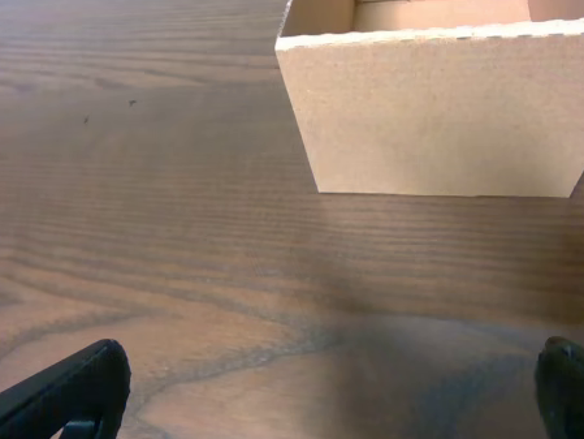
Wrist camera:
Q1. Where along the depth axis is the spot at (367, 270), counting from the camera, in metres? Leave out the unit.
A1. 0.213

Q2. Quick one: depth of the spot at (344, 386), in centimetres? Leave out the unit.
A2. 18.6

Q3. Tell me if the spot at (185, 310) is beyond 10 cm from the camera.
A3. Yep.

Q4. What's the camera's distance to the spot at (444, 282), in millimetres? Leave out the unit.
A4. 199

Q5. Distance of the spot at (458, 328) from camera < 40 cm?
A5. Yep.

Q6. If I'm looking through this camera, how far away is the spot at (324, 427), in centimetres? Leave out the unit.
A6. 17.9

